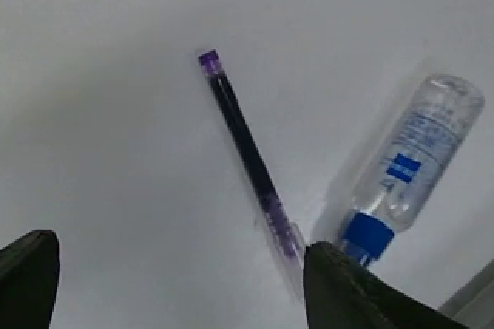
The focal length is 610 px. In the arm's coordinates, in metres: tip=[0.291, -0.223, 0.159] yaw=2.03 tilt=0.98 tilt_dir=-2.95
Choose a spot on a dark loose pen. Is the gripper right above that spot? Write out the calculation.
Dark loose pen: at (249, 155)
Where the gripper would land: (81, 230)
Offset right in the picture ≈ 0.082 m
Offset up in the picture ≈ 0.037 m
Picture right, in the arm's axes = (cos(yaw), sin(yaw)) = (cos(2.03), sin(2.03)) = (-0.443, 0.896)
Picture up, in the arm's axes = (-sin(yaw), cos(yaw)) = (-0.896, -0.443)
Move = offset right × picture right + offset up × picture up = 0.082 × (-0.443, 0.896) + 0.037 × (-0.896, -0.443) = (-0.069, 0.057) m
New position = tip + move = (0.291, -0.223) + (-0.069, 0.057) = (0.222, -0.166) m
Length of the move = √((-0.069)² + 0.057²) = 0.089 m
Lined up (within 0.02 m)? 0.089 ≥ 0.02, so no
